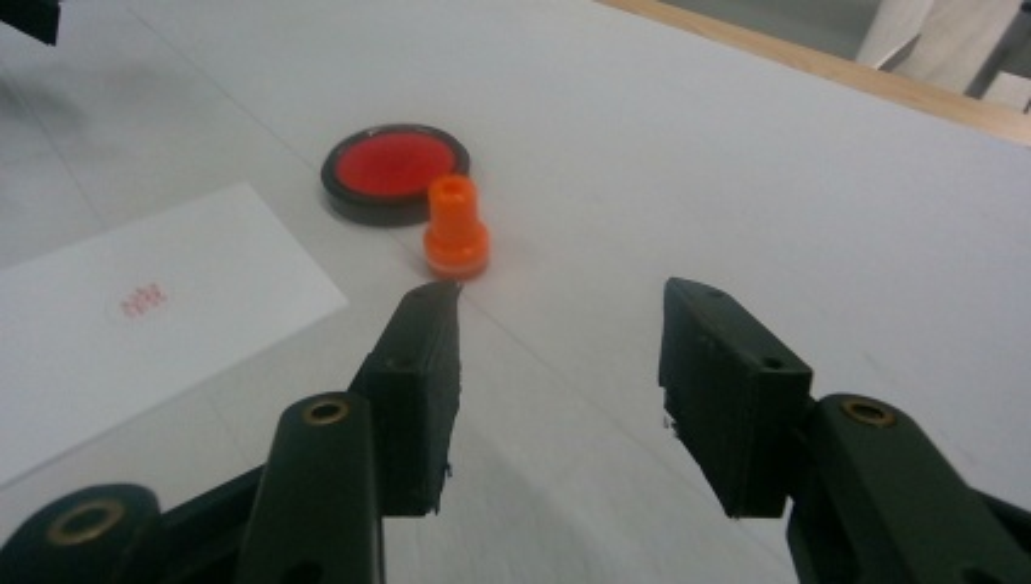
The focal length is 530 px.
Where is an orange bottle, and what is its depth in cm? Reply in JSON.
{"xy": [455, 239], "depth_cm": 20.1}
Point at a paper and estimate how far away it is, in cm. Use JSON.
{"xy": [144, 307], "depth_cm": 20.1}
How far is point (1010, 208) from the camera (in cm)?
25.0
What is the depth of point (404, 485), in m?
0.07
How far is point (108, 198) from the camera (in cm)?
24.9
